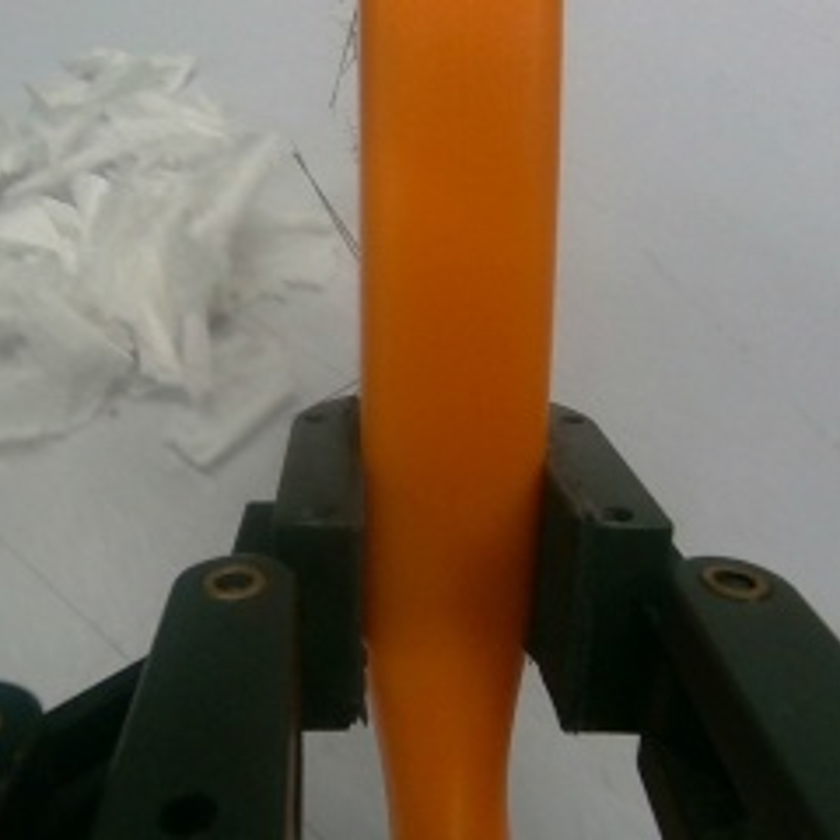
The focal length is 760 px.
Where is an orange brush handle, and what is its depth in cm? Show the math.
Position in the image: (460, 57)
Endpoints: (365, 420), (544, 420)
Apparent size = 544 - 365 = 179 px
Actual size ≈ 2.0 cm
Distance = focal length × actual size / apparent size = 760 × 2.0 / 179 = 8.5 cm
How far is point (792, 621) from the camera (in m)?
0.066
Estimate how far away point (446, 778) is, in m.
0.095
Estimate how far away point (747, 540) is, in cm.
18.2
